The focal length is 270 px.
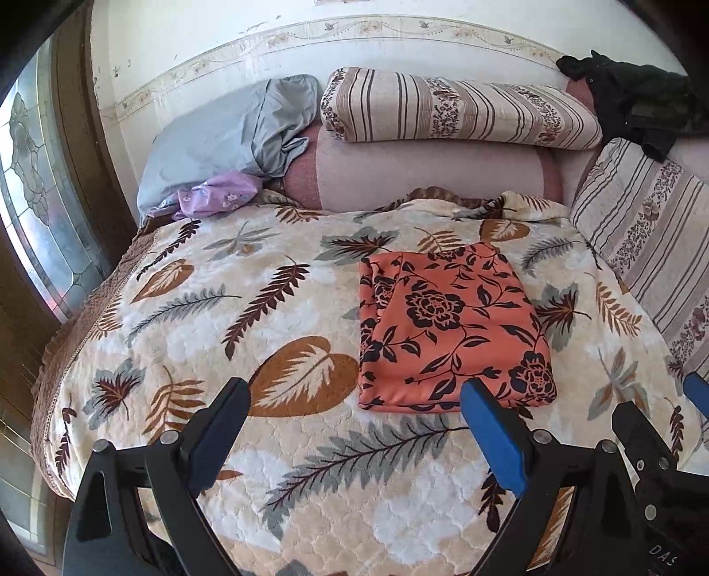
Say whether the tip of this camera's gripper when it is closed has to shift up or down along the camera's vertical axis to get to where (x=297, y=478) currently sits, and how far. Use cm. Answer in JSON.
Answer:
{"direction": "down", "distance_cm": 13.6}

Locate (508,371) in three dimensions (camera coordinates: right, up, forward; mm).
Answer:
(162, -71, 246)

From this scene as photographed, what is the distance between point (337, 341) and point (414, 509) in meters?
0.23

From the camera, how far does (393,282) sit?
1.175ft

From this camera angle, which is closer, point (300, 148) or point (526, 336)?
point (526, 336)

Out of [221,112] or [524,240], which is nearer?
[524,240]

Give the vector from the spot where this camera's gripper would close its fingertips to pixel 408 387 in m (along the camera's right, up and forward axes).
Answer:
(0.053, -0.044, 0.118)

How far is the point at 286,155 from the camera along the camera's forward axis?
61.5 centimetres

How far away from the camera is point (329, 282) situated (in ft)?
1.43

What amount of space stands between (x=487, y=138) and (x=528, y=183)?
0.18 meters

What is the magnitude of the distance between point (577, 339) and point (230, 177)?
0.80 meters

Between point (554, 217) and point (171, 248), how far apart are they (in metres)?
1.00

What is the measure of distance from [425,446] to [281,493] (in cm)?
15.2

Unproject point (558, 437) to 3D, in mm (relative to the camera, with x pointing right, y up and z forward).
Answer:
(238, -154, 220)

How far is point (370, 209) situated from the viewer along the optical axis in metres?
0.65

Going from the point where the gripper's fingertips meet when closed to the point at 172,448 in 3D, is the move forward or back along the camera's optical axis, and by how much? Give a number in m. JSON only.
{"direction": "back", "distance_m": 0.070}

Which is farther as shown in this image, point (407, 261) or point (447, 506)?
point (407, 261)

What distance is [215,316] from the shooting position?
0.40m

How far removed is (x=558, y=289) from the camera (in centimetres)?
38.8

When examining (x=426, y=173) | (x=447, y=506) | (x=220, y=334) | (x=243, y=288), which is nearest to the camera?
(x=447, y=506)

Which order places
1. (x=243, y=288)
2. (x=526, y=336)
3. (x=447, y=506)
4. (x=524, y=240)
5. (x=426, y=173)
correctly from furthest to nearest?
(x=426, y=173) → (x=524, y=240) → (x=243, y=288) → (x=526, y=336) → (x=447, y=506)

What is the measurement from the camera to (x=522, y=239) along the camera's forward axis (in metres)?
0.51

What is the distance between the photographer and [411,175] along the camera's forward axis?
0.59 metres

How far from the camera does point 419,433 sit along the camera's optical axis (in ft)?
0.83

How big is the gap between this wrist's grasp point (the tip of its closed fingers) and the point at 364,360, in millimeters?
143

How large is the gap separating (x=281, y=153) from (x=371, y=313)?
1.720ft

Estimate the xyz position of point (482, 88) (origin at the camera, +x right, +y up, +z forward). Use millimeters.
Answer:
(323, 541, 463)
